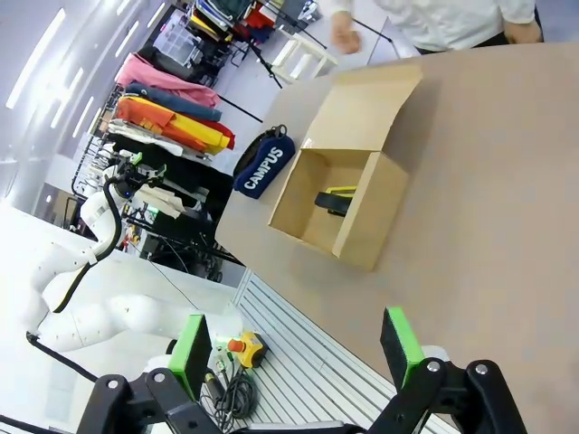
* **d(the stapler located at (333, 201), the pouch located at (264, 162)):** 32 cm
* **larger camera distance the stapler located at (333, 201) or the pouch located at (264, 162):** the pouch
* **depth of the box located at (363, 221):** 50 cm
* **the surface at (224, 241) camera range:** 104 cm
